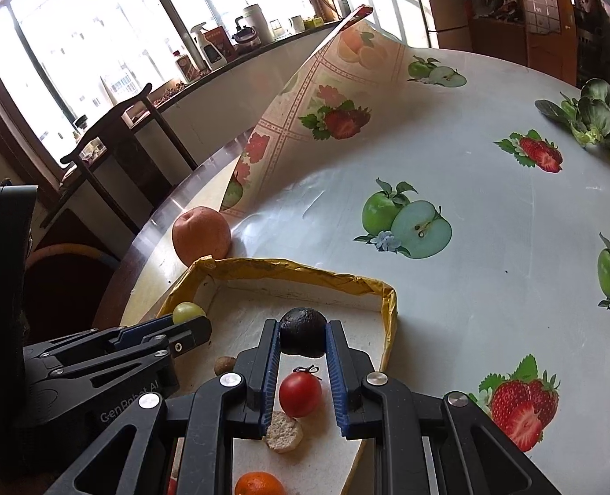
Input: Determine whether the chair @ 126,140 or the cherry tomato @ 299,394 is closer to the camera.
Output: cherry tomato
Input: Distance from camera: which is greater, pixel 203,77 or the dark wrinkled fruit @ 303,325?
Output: pixel 203,77
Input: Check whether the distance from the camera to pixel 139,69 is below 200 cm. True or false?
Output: true
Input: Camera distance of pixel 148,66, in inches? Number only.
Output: 37
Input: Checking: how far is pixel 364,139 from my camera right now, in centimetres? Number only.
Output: 31
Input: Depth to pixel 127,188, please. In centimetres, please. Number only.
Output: 92
